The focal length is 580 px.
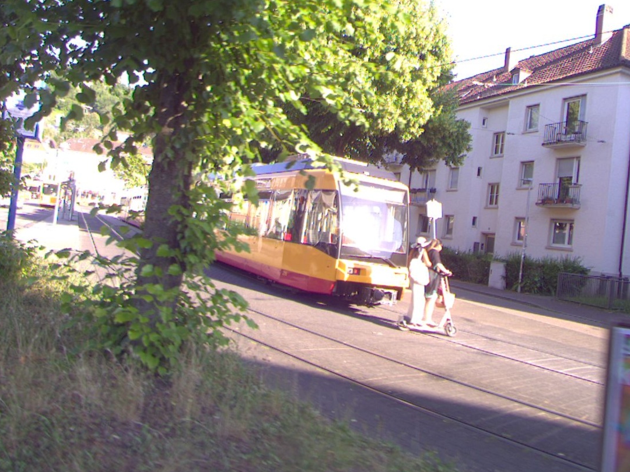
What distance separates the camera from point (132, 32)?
405 cm

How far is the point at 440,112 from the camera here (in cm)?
2232

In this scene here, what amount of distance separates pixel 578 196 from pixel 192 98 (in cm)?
2543

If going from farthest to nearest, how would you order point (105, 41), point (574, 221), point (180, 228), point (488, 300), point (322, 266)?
point (574, 221) > point (488, 300) > point (322, 266) > point (180, 228) > point (105, 41)

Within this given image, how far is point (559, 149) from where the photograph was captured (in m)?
27.8

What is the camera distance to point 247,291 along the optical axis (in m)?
14.1

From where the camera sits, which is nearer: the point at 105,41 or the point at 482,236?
the point at 105,41

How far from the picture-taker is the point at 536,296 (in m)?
22.8

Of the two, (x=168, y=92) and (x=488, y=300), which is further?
(x=488, y=300)

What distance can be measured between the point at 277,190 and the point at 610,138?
17.7 metres

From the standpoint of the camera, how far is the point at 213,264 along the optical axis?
4745mm

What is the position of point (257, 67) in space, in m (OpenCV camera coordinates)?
(-0.51, -1.45, 5.12)

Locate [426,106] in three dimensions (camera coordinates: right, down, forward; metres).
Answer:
(3.78, -4.24, 19.27)

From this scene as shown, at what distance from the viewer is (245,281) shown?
1643cm

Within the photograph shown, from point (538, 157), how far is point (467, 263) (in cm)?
687

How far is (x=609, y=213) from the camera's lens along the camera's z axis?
24926mm

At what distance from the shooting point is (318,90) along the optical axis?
19.9 feet

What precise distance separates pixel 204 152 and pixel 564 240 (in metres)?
26.0

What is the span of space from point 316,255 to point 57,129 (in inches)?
355

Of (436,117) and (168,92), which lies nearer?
(168,92)

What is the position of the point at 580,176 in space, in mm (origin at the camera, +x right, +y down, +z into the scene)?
(12455, -2684, 26365)

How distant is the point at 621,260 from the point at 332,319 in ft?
63.6

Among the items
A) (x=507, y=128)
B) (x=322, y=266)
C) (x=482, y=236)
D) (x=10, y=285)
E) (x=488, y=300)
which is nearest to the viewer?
(x=10, y=285)
